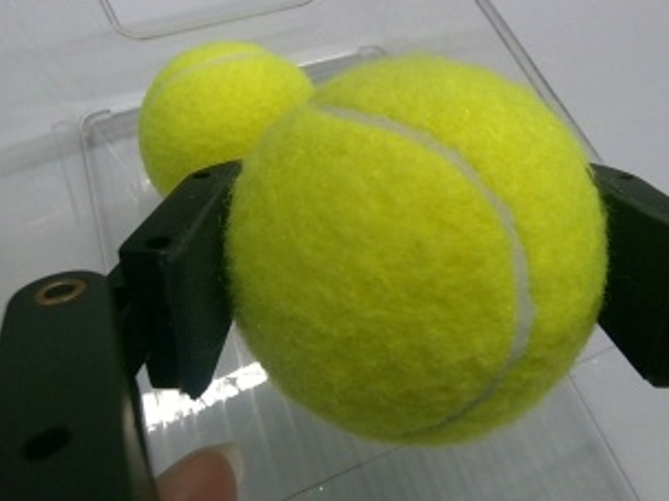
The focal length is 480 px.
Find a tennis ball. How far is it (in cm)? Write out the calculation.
Position in the image: (224, 89)
Endpoints: (145, 165), (268, 51)
Apparent size = sqrt((268 - 145)^2 + (165 - 51)^2) = 168 px
Physical size ≈ 5.6 cm
Depth = focal length * physical size / apparent size = 480 * 5.6 / 168 = 16.0 cm
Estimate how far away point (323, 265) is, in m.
0.069
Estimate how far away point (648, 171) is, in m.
0.228
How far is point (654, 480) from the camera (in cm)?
16.9
